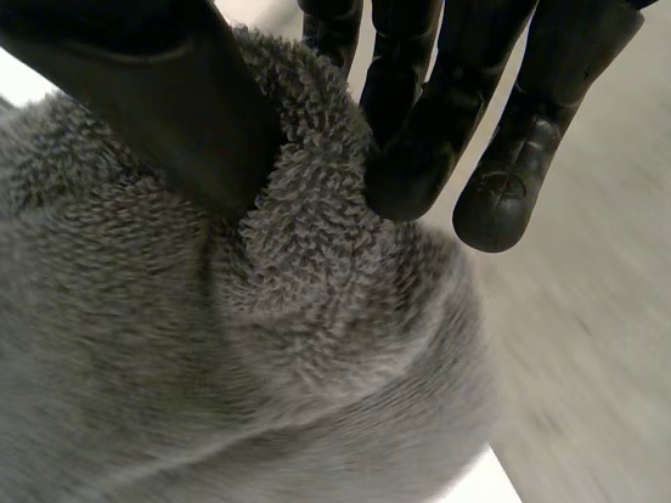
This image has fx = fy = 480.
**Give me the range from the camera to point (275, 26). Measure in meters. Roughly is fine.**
0.86 meters, roughly.

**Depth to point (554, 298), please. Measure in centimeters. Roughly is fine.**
Roughly 56 centimeters from the viewpoint.

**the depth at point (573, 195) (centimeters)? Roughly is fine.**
Somewhere near 56 centimeters.

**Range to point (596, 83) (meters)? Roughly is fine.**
0.57 meters or so.

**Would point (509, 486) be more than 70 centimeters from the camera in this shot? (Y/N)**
N

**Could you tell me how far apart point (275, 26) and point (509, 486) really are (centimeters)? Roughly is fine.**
It's about 81 centimeters.

